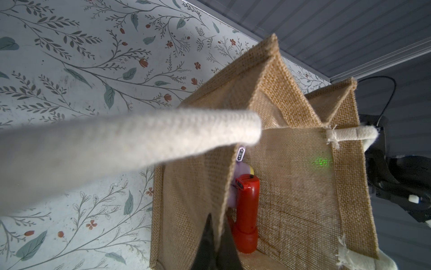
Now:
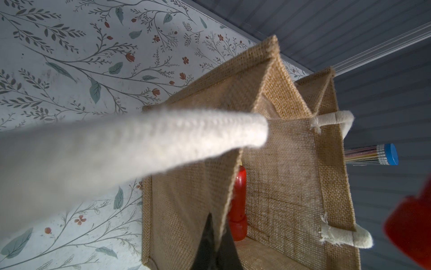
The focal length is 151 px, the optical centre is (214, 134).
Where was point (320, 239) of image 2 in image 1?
[337, 262]
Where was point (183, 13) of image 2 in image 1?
[196, 18]
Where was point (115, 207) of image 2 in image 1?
[125, 213]
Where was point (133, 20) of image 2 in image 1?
[147, 26]
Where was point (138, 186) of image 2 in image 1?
[148, 192]
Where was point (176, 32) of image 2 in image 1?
[188, 37]
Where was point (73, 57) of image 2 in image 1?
[89, 63]
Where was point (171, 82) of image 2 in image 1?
[183, 88]
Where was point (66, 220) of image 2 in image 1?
[78, 224]
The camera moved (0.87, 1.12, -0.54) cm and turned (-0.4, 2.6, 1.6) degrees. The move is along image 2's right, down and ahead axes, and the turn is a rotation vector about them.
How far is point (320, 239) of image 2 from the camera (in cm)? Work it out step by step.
Match in image 1: (337, 262)
Lens distortion: small, but non-square pixels can throw off triangulation
Estimated depth ≈ 19.7 cm
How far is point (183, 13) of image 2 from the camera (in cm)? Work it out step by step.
Match in image 1: (196, 18)
Lens distortion: small, but non-square pixels can throw off triangulation
Estimated depth ≈ 37.8 cm
